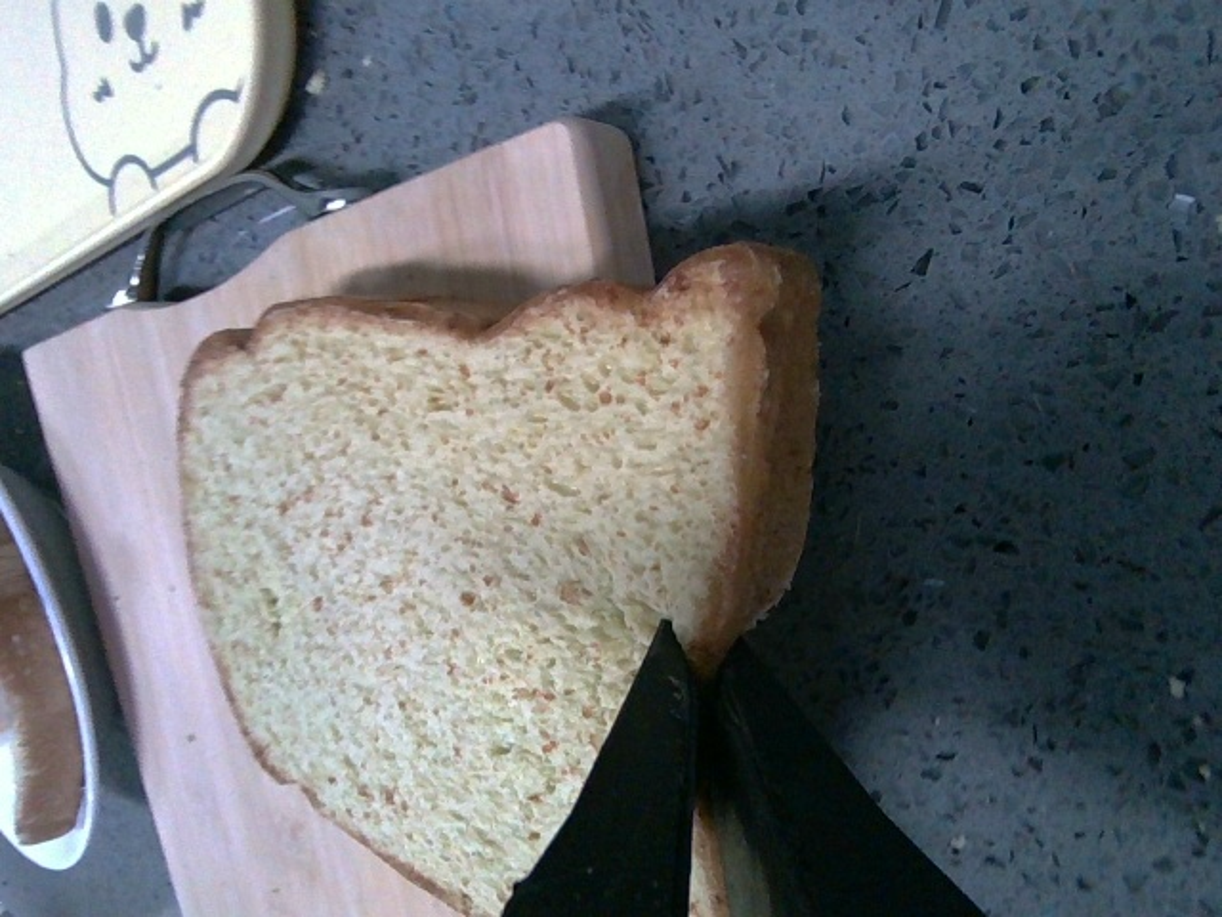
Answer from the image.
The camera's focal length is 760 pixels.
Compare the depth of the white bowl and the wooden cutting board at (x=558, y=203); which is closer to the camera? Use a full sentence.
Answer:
Comparing the white bowl with the wooden cutting board at (x=558, y=203), the nearer to the camera is the wooden cutting board.
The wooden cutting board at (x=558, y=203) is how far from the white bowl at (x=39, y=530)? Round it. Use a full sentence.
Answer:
The segment joining the white bowl at (x=39, y=530) and the wooden cutting board at (x=558, y=203) has a length of 9 inches.
